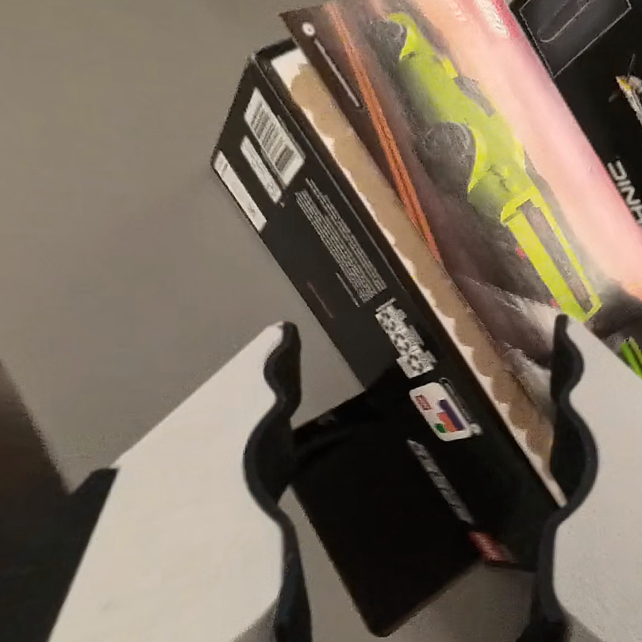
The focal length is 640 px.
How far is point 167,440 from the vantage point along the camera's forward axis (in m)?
0.102

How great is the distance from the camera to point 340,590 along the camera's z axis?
0.309 metres

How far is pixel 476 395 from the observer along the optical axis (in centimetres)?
25.8

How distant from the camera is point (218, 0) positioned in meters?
0.376

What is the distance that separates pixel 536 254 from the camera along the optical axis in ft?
0.878

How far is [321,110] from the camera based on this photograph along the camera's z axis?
0.262m

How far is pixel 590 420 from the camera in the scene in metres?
0.094

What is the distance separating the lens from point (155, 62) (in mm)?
354
